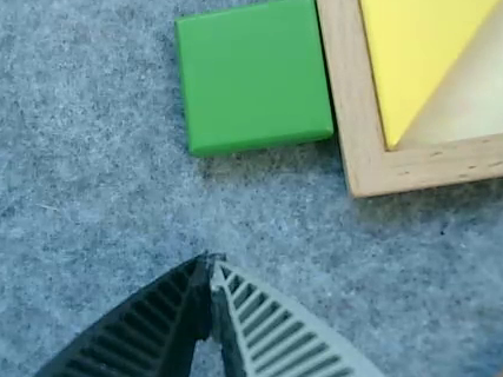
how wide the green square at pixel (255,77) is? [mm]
34 millimetres

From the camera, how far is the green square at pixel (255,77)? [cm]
12.3 centimetres.

